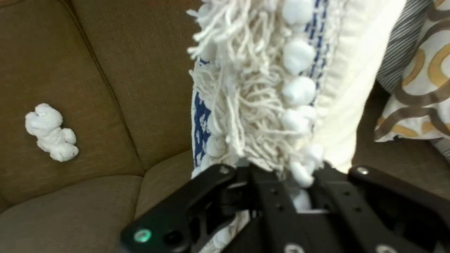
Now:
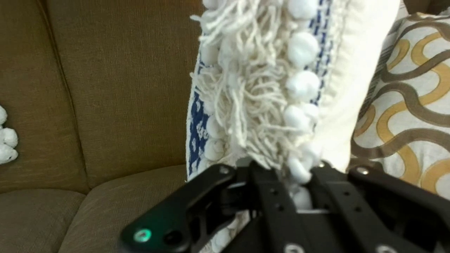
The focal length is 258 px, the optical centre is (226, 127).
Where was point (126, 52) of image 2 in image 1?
[155, 39]
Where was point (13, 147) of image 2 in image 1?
[73, 144]
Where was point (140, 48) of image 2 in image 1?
[167, 32]
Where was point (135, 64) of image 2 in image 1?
[166, 48]
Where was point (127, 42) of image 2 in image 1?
[154, 29]
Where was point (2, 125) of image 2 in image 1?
[61, 127]
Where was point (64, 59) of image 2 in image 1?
[100, 56]
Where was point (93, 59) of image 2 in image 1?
[126, 51]
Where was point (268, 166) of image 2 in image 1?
moved
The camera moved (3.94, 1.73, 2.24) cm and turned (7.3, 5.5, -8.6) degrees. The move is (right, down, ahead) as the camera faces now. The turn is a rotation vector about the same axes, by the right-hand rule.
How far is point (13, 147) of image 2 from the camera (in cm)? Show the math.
Match in image 1: (73, 144)
Lens distortion: small
Corrected for the turn = (73, 144) rotated by (-7.3, -5.5, 8.6) degrees = (32, 153)
Shift in x = 32 − 13 = 19 px
Pixels from centre = 32 − 226 = -194 px
Depth = (focal length × move right − pixels from centre × move ahead) / shift = (258 × 3.94 − (-194) × 2.24) / 19 = (1016.52 − (-434.56)) / 19 = 1451.08 / 19 = 76.4 cm
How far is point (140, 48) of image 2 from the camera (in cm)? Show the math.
Match in image 1: (167, 32)
Lens distortion: small
Corrected for the turn = (167, 32) rotated by (-7.3, -5.5, 8.6) degrees = (156, 57)
Shift in x = 156 − 140 = 16 px
Pixels from centre = 156 − 226 = -70 px
Depth = (focal length × move right − pixels from centre × move ahead) / shift = (258 × 3.94 − (-70) × 2.24) / 16 = (1016.52 − (-156.8)) / 16 = 1173.32 / 16 = 73.3 cm
